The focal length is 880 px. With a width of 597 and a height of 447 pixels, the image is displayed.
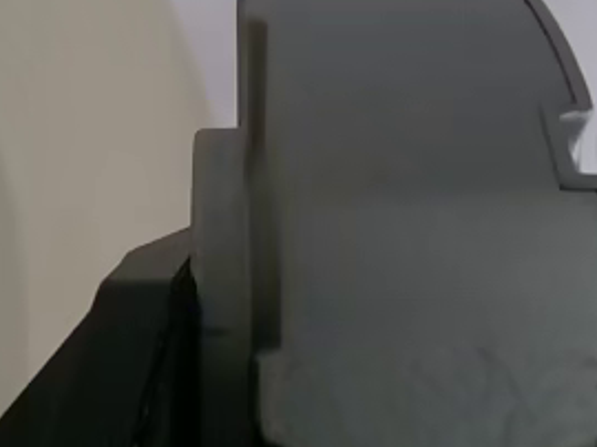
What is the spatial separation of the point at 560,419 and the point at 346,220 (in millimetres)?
23

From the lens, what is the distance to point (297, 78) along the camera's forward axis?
79mm

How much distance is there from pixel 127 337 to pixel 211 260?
1.1cm

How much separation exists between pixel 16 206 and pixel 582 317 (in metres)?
0.179

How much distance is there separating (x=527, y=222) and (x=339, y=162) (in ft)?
0.053

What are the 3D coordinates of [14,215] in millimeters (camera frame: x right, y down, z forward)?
(-71, -2, 220)

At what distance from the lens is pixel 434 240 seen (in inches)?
2.79

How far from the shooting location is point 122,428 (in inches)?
2.60

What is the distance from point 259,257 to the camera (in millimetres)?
72

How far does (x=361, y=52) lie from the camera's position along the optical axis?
81mm

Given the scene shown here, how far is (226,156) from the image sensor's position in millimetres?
81

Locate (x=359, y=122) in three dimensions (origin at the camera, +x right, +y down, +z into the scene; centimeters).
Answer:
(0.5, -0.9, 7.6)

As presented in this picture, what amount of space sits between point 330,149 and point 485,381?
23 millimetres

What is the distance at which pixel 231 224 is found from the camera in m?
0.080

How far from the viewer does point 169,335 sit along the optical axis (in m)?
0.076

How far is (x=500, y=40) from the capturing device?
0.269 ft

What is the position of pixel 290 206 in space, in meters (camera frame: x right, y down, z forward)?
(-0.001, -0.001, 0.072)
